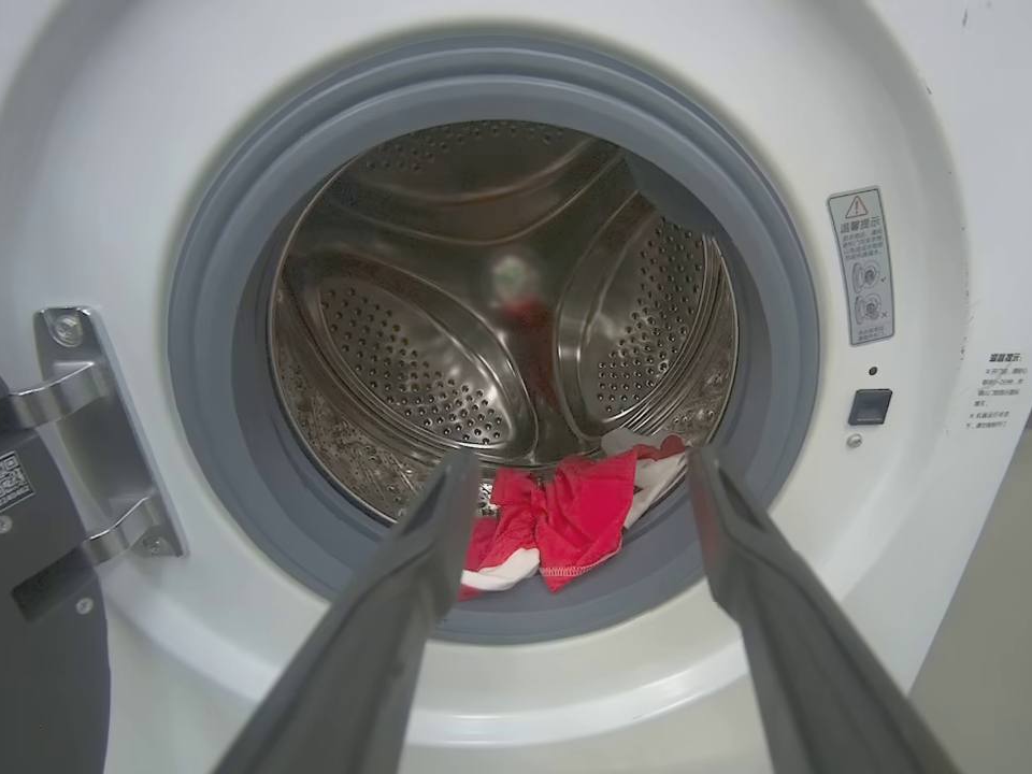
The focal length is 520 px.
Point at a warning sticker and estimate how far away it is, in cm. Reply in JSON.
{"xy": [860, 267], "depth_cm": 27.1}
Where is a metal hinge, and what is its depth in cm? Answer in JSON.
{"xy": [86, 429], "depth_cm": 24.4}
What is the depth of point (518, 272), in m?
0.612
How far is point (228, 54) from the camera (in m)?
0.199
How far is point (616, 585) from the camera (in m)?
0.353
